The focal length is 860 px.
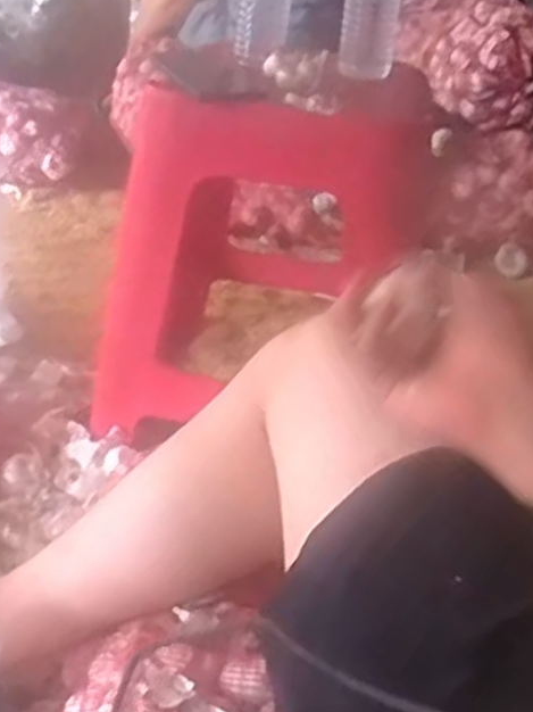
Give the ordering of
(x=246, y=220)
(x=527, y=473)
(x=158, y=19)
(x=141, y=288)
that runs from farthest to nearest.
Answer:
(x=158, y=19) → (x=246, y=220) → (x=141, y=288) → (x=527, y=473)

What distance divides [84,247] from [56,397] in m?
0.663

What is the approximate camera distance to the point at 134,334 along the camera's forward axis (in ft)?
3.314

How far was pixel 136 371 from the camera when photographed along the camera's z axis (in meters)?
1.026

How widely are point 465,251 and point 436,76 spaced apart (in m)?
0.358

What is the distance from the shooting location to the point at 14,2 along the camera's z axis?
238.9 centimetres

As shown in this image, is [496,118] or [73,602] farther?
[496,118]

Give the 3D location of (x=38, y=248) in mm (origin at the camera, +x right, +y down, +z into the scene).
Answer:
(-443, -209, 1643)

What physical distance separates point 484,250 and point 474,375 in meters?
1.366

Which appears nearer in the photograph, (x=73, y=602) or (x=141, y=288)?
(x=73, y=602)

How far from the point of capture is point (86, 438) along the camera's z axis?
3.427 ft

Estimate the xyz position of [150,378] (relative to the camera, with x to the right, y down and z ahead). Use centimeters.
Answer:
(-13.9, 2.6, 103.0)

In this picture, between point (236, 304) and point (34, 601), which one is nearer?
point (34, 601)

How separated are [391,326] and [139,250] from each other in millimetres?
552

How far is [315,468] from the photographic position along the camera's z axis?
631mm

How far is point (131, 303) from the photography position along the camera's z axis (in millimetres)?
993

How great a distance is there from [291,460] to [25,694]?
398mm

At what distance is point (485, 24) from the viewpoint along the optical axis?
1754mm

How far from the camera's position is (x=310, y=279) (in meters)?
1.355

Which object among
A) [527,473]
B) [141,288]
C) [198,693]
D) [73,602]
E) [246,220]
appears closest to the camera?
[527,473]

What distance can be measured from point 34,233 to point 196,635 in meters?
1.155

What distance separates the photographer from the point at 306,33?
2.039m

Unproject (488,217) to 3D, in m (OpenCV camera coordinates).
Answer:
(0.443, -0.278, 1.741)
